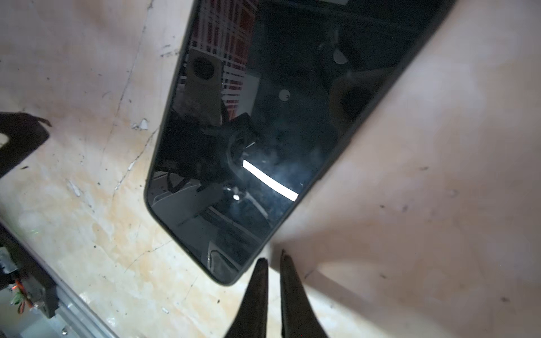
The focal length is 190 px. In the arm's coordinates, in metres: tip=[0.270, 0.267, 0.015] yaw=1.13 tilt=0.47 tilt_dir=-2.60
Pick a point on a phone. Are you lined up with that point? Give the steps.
Phone: at (288, 69)
Spot straight below the gripper: (276, 264)
Gap right in the picture ≈ 0.007 m
Gap up in the picture ≈ 0.088 m
Picture right, in the arm's axes = (cos(yaw), sin(yaw)) = (cos(1.13), sin(1.13)) = (0.427, 0.904)
Picture up, in the arm's axes = (-sin(yaw), cos(yaw)) = (-0.904, 0.427)
Move = gap right * picture right + gap up * picture up = 0.007 * (0.427, 0.904) + 0.088 * (-0.904, 0.427) = (-0.077, 0.044) m
Target = tip + move = (0.270, 0.267) + (-0.077, 0.044) = (0.193, 0.311) m
Length of the move = sqrt((-0.077)^2 + 0.044^2) = 0.089 m
Lined up (within 0.02 m)? 0.089 >= 0.02, so no
